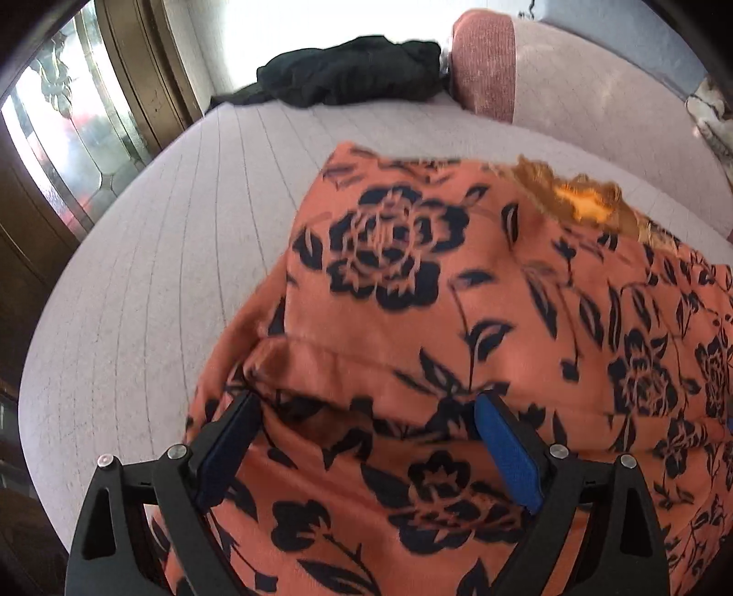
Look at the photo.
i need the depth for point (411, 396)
~0.109 metres

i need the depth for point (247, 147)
~0.287 metres

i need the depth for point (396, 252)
~0.133 metres

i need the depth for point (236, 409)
~0.091 metres

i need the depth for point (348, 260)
~0.137 metres

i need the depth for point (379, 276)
~0.131 metres

